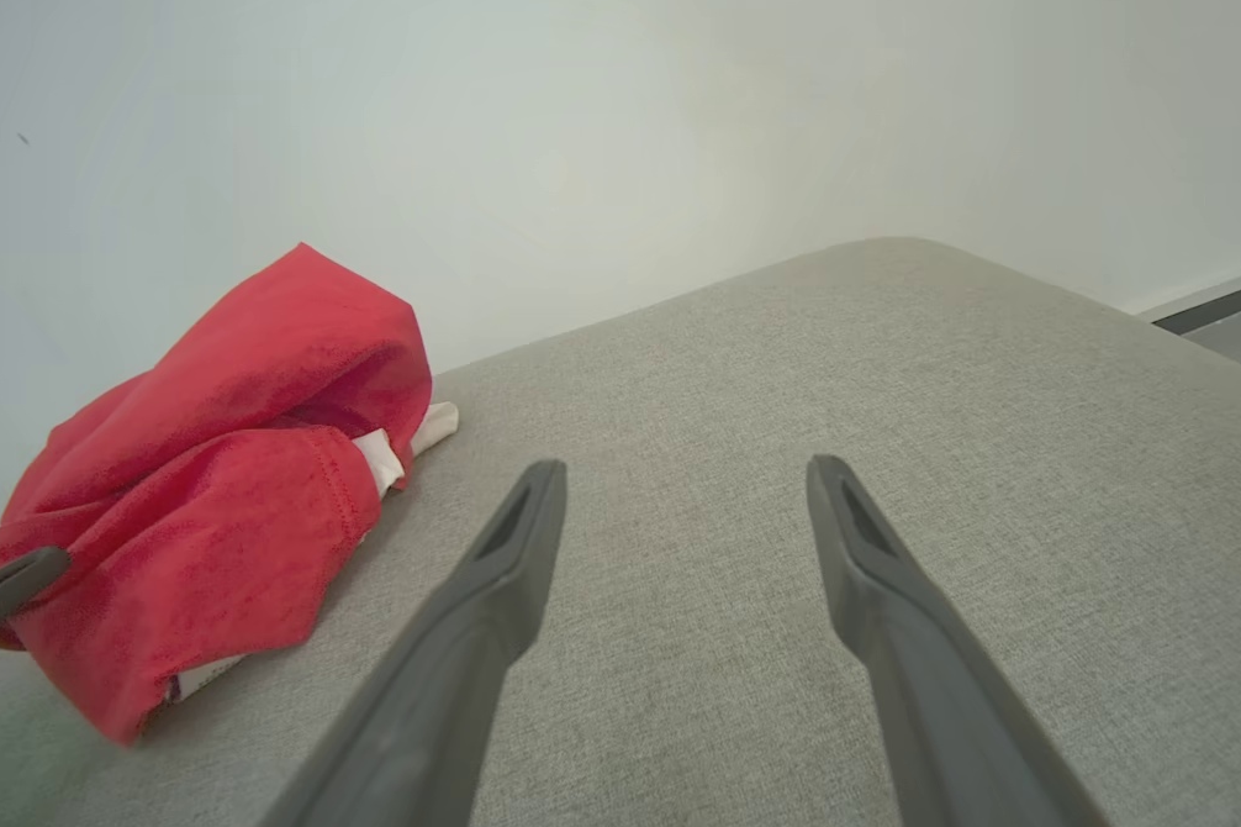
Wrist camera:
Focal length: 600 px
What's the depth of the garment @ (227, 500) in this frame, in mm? 224 mm
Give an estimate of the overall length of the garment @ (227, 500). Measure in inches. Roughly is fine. 8 in
